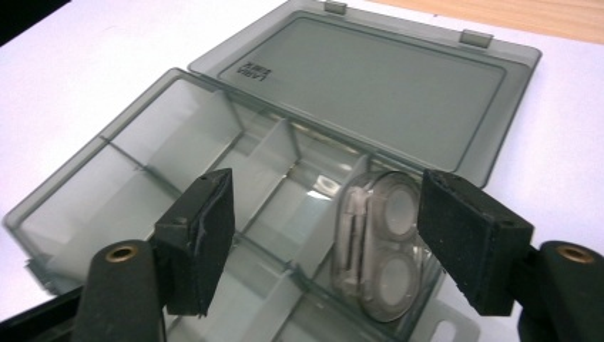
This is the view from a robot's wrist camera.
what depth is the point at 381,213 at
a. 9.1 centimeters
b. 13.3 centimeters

b. 13.3 centimeters

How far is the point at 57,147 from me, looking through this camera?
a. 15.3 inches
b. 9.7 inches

b. 9.7 inches

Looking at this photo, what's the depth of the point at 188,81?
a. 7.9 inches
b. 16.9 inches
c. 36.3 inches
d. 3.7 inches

a. 7.9 inches

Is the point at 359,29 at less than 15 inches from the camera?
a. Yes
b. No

a. Yes

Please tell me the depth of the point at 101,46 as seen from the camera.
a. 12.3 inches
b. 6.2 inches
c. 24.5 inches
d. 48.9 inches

a. 12.3 inches

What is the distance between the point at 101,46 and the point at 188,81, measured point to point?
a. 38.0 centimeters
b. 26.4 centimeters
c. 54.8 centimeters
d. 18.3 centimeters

d. 18.3 centimeters

